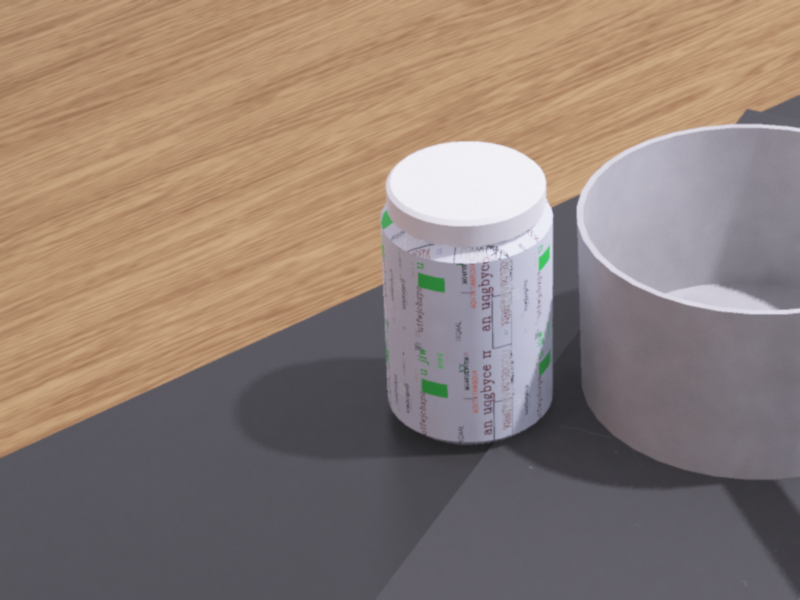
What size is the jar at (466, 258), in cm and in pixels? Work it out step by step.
Physical size: about 14.3 cm
Opposite edges: (466, 142), (466, 444)
Size in pixels = 444 - 142 = 302 px
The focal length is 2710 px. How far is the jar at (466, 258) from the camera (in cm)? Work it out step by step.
Distance from the camera = focal length * physical size / size in pixels = 2710 * 14.3 / 302 = 128.3 cm
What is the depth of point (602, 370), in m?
1.29
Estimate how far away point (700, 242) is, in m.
1.39
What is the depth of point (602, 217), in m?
1.33
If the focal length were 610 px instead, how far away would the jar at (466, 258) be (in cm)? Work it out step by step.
Distance from the camera = focal length * physical size / size in pixels = 610 * 14.3 / 302 = 28.9 cm
